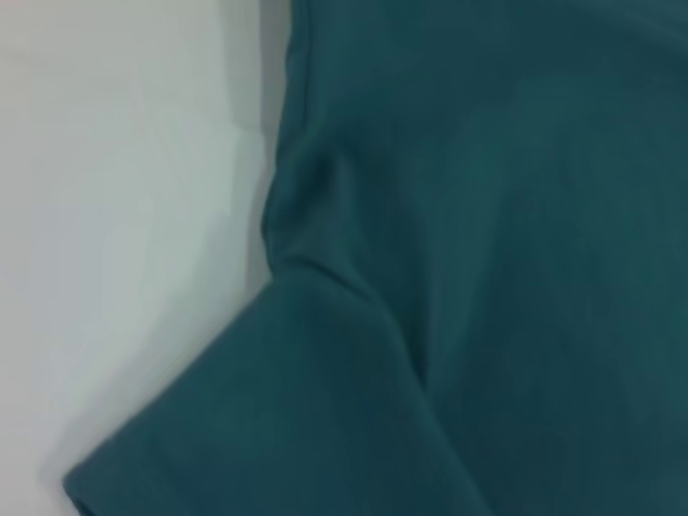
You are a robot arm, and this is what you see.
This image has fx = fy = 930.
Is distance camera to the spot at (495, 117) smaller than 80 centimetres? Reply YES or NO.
YES
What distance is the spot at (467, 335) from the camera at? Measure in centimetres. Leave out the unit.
27.2
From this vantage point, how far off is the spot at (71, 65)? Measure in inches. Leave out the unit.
10.7
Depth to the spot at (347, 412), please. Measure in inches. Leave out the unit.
9.1
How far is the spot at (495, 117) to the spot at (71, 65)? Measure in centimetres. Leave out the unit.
14.9
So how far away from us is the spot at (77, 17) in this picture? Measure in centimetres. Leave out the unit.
28.2
